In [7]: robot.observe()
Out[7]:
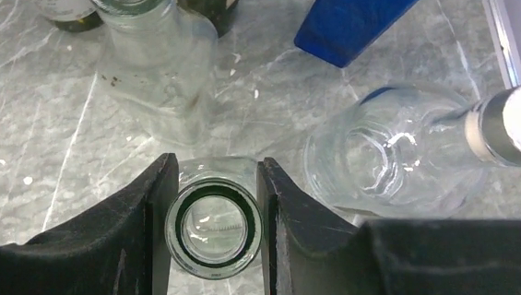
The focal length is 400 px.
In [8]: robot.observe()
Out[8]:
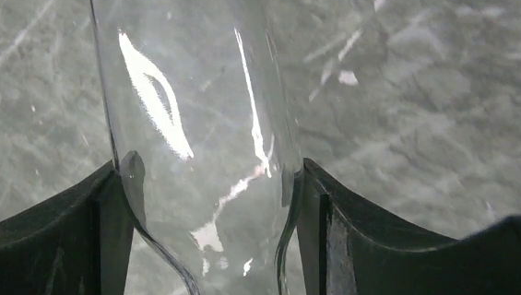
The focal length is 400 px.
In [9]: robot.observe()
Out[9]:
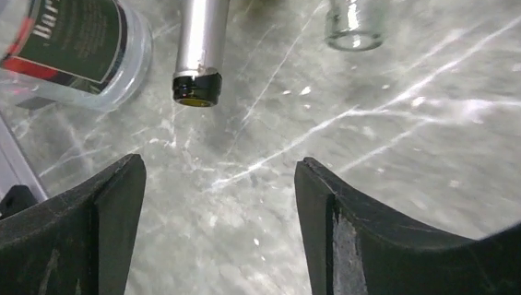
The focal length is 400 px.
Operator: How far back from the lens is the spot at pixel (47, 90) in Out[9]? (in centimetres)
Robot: Estimated at 26.0 cm.
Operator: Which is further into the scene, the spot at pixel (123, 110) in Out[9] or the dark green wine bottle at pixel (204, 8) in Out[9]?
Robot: That's the spot at pixel (123, 110) in Out[9].
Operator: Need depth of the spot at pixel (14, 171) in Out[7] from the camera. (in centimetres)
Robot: Roughly 35.4 cm.
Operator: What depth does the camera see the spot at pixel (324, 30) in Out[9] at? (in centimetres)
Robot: 26.1 cm.
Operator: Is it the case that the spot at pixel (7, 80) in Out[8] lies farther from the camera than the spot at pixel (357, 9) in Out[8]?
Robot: yes
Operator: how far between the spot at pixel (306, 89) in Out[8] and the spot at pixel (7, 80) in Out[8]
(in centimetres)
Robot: 21.1 cm or so.
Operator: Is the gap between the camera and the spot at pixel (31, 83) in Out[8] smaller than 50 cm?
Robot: yes
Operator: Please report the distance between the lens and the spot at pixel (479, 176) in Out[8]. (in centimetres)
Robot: Approximately 18.6 cm.
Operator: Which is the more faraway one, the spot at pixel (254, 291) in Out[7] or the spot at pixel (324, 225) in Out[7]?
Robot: The spot at pixel (254, 291) in Out[7] lies farther out.
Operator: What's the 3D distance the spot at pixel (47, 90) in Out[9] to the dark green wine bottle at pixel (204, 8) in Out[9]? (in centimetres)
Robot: My estimate is 12.4 cm.
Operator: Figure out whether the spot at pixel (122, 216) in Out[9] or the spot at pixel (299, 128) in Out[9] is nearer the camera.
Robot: The spot at pixel (122, 216) in Out[9], I think.
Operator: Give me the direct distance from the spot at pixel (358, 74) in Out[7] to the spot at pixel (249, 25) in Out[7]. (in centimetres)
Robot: Just about 12.1 cm.
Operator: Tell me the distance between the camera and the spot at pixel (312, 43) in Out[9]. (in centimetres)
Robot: It's roughly 26.4 cm from the lens.
